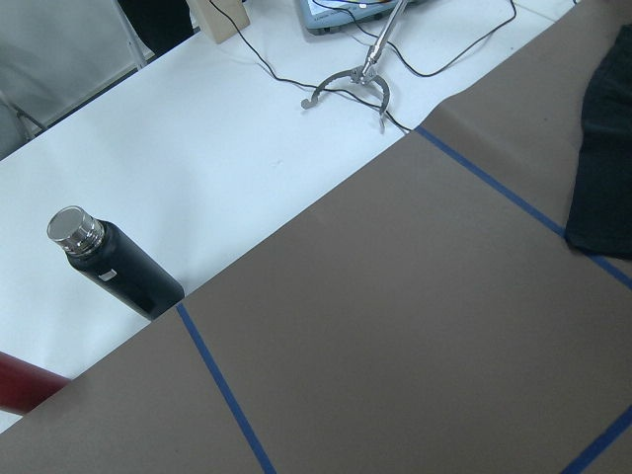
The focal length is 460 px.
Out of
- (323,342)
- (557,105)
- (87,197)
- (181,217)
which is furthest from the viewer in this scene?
(87,197)

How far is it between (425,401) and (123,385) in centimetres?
34.8

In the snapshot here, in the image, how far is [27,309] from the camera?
767 mm

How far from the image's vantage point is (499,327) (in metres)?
0.479

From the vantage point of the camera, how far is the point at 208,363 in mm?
534

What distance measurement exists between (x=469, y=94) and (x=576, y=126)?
0.146 meters

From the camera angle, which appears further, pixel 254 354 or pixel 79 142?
pixel 79 142

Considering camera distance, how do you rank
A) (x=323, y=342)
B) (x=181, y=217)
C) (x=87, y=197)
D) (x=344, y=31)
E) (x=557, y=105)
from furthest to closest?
1. (x=344, y=31)
2. (x=87, y=197)
3. (x=181, y=217)
4. (x=557, y=105)
5. (x=323, y=342)

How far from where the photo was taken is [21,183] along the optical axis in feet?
3.098

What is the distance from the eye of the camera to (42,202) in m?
0.896

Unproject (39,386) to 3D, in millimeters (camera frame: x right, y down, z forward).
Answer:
(-345, 183, 570)

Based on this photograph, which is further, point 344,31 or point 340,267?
point 344,31

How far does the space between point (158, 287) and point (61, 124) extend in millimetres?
608

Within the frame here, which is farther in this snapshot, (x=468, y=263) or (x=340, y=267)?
(x=340, y=267)

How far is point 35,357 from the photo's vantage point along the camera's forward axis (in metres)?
0.711

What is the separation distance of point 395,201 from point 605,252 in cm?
23.9

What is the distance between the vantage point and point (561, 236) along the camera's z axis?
1.684 feet

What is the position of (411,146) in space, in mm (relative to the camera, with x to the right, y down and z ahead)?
(130, -127, 629)

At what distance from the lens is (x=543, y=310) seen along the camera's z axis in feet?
1.565

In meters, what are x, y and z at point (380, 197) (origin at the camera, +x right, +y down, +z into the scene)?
(0.083, -0.055, 0.598)

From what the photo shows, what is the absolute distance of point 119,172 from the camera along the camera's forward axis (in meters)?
0.895

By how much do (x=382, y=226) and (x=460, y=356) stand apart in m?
0.183

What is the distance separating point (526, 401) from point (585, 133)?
34.3 cm
